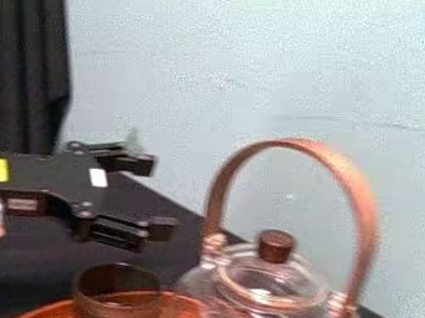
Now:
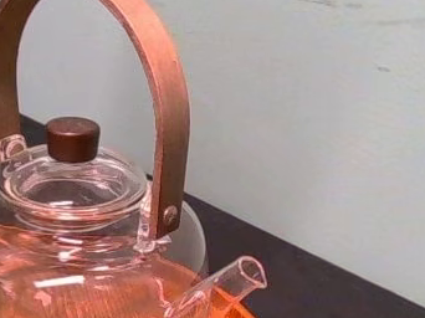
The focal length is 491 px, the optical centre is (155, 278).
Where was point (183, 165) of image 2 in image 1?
[365, 277]
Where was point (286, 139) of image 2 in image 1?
[406, 243]
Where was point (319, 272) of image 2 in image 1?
out of view
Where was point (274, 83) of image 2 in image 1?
[399, 198]
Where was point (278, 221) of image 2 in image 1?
[392, 308]
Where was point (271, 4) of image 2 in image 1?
[403, 137]
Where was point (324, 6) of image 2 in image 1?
out of view
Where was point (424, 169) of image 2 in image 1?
out of view
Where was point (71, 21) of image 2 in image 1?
[213, 123]
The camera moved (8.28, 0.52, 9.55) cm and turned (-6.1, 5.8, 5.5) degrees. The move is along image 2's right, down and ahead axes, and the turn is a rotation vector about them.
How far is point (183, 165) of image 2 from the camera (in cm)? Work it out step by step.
Match in image 1: (365, 277)
Lens distortion: small
Corrected for the turn = (365, 277) rotated by (6.1, -5.8, -5.5) degrees = (306, 208)
Shift in x = 306 - 183 = 123 px
Pixels from centre = 306 - 155 = 151 px
Depth = (focal length × move right - pixels from centre × move ahead) / shift = (491 × 8.28 - 151 × 9.55) / 123 = (4065.48 - 1442.05) / 123 = 2623.43 / 123 = 21.3 cm
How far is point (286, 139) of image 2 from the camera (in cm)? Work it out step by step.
Match in image 1: (406, 243)
Lens distortion: small
Corrected for the turn = (406, 243) rotated by (6.1, -5.8, -5.5) degrees = (343, 172)
Shift in x = 343 - 286 = 57 px
Pixels from centre = 343 - 155 = 188 px
Depth = (focal length × move right - pixels from centre × move ahead) / shift = (491 × 8.28 - 188 × 9.55) / 57 = (4065.48 - 1795.4) / 57 = 2270.08 / 57 = 39.8 cm
